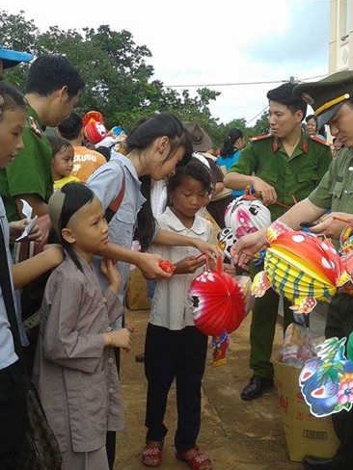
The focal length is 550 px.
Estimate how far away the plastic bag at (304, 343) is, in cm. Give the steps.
Edge pixels: (308, 327), (286, 364)
Real span ~ 24.3 cm
Apparent span = sqrt((308 - 286)**2 + (364 - 327)**2) = 43 px
Distance from the camera = focal length * real span / apparent span = 550 * 24.3 / 43 = 310.8 cm
